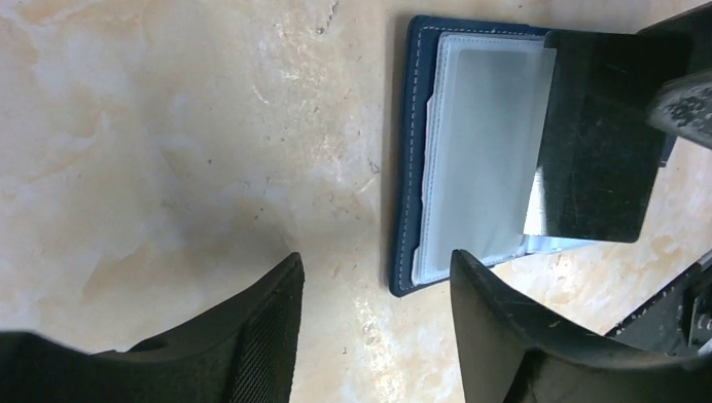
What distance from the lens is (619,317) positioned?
292 mm

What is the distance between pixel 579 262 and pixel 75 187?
0.792 feet

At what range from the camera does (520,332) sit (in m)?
0.080

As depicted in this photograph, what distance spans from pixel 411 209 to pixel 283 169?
0.166 ft

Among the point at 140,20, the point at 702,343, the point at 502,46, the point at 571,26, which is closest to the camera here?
the point at 140,20

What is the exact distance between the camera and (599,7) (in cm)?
19.2

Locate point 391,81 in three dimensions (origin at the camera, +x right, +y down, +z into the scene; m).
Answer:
(0.012, -0.041, 0.153)

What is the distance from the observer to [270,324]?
100mm

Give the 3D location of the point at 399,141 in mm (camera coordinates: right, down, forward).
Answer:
(16, -22, 161)

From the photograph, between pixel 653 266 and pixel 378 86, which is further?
pixel 653 266

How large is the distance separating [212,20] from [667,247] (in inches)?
12.63

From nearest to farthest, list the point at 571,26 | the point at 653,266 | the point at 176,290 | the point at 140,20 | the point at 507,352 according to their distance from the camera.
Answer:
the point at 507,352 < the point at 140,20 < the point at 176,290 < the point at 571,26 < the point at 653,266

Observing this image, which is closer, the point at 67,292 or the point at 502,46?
the point at 67,292

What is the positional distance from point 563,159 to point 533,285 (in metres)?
0.083

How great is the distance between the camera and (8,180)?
11.1 centimetres

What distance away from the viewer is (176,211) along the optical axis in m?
0.132

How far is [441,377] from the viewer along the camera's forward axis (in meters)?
0.216

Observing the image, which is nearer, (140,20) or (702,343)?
(140,20)

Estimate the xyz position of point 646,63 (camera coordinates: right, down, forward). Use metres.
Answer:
(0.111, -0.053, 0.163)

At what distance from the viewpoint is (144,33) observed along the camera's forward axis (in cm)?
11.5

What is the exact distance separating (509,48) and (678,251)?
24.6cm

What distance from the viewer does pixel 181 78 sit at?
0.401 feet

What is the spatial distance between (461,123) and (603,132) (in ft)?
0.199
